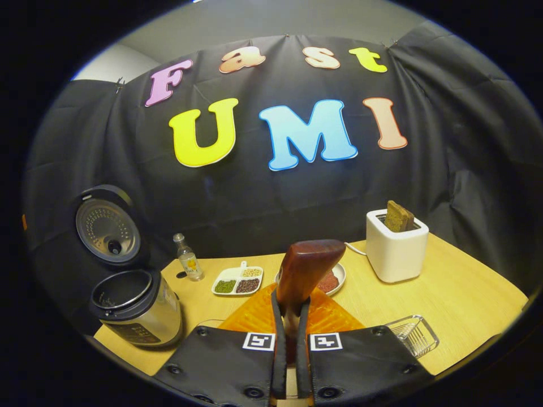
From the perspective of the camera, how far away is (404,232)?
321 mm

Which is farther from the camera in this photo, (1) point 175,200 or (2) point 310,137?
(1) point 175,200

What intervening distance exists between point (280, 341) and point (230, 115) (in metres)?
0.818

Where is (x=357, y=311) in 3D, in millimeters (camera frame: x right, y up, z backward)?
(181, -274, -298)

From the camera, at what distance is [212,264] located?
2.308 feet

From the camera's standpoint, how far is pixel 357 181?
2.249 feet

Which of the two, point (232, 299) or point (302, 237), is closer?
point (232, 299)

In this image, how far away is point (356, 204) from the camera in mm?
702

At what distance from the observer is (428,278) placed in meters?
0.293

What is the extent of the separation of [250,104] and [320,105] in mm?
302

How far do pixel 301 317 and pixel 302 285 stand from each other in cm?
2.3

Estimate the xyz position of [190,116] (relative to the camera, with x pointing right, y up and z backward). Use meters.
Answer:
(-0.386, 0.449, -0.680)

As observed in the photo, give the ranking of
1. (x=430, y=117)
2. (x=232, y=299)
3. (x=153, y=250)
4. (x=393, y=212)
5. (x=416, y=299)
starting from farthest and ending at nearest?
(x=153, y=250) → (x=430, y=117) → (x=232, y=299) → (x=393, y=212) → (x=416, y=299)

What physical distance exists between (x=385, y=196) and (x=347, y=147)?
296 mm

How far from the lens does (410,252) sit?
0.311m

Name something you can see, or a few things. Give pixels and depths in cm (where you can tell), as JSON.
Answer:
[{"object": "wooden spoon", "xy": [305, 272], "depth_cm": 8.5}, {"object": "open rice cooker", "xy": [136, 308]}, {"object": "table", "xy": [459, 293]}]

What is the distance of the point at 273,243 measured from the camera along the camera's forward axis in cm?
76.5

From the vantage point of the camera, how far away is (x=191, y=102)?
2.229ft
